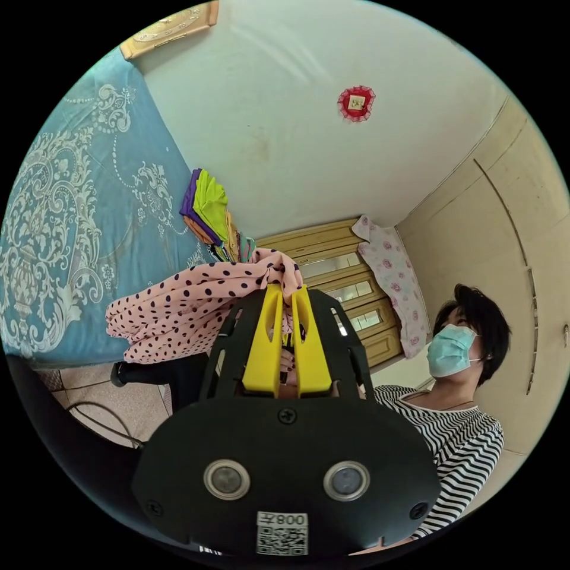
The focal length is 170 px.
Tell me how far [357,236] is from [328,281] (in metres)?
0.763

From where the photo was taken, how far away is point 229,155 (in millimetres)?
848

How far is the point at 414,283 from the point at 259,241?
218.6 cm

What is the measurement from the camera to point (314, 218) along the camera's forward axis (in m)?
1.943

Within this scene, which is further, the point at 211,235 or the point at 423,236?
the point at 423,236

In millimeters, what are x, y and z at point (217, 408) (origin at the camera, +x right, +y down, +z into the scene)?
(-25, 43, 47)

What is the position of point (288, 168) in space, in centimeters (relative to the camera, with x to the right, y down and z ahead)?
(1.6, -94.5, 110.3)

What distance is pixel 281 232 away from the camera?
204.8cm

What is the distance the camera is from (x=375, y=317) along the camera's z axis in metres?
1.904

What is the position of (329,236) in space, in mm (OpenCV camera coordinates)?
(546, -685, 2041)

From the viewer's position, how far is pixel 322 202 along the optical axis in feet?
5.434

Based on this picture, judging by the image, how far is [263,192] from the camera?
129.9 cm

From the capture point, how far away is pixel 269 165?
1.038 meters

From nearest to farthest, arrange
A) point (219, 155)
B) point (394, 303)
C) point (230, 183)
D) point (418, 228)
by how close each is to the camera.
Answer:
1. point (219, 155)
2. point (230, 183)
3. point (394, 303)
4. point (418, 228)

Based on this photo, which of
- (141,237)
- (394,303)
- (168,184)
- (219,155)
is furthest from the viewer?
(394,303)

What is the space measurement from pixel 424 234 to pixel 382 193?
1.259 m

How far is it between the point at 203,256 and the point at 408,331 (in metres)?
2.359

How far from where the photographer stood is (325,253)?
199.3 centimetres

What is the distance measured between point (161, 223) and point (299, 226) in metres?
1.741

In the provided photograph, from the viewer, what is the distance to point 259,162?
0.979 meters

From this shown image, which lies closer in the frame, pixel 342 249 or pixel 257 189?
pixel 257 189

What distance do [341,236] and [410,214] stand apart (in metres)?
1.703

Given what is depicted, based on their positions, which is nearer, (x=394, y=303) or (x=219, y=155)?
(x=219, y=155)
